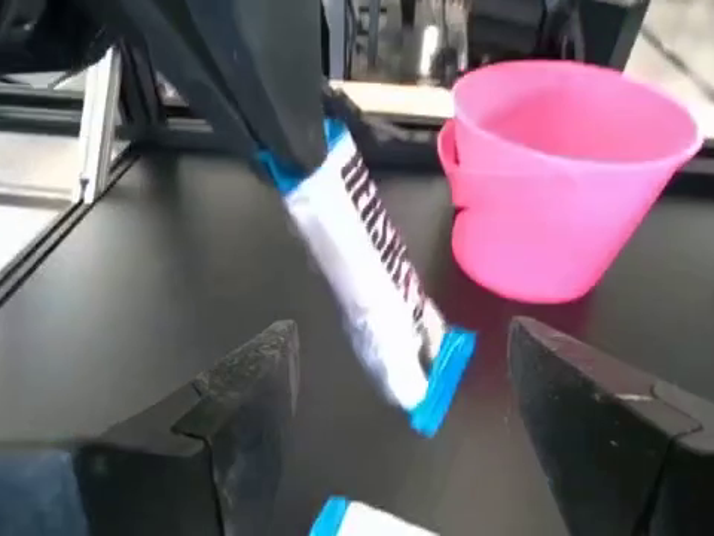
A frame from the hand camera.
Query: Question for the scene: gripper goes 3 cm ahead in its facing direction — is the blue-and-white candy bar at (372, 291) still beyond it?
Result: No.
